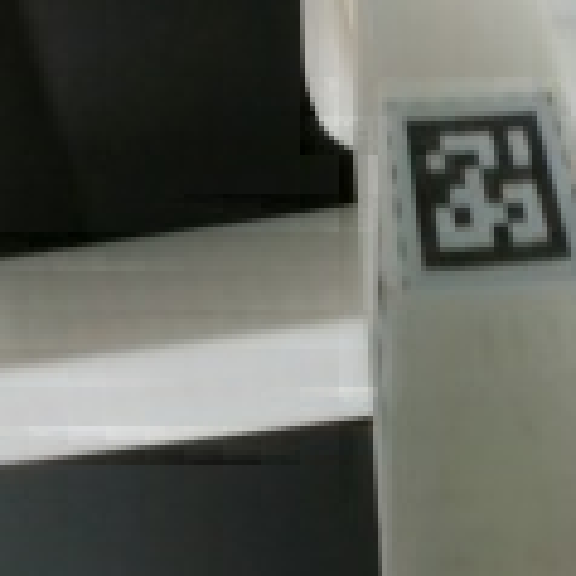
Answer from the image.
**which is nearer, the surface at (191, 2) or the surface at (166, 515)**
surface at (191, 2)

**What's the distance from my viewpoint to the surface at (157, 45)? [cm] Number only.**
22

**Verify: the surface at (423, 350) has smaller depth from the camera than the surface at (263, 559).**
yes

